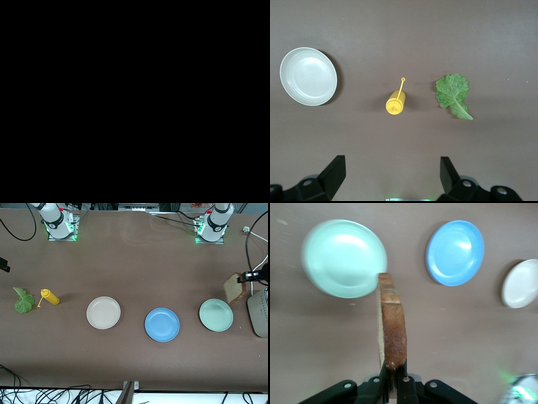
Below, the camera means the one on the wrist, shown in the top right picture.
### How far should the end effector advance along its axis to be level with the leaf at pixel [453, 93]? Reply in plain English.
The approach-axis offset between the TCP and the leaf at pixel [453, 93] is 15.1 in.

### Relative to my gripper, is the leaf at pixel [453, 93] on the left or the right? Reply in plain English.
Relative to my fingers, the leaf at pixel [453, 93] is on my right.

